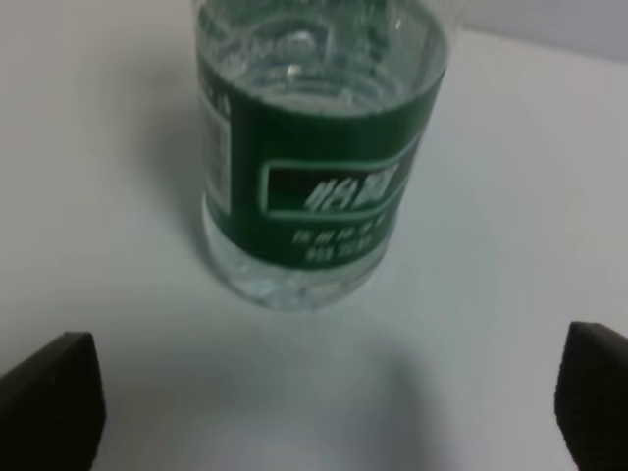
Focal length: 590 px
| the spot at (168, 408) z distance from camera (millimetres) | 157 |
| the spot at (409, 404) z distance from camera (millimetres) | 165 |
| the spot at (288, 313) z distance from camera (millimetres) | 181 |
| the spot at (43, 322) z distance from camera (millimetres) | 169 |
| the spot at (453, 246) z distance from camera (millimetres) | 207 |
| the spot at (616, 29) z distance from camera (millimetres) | 289 |
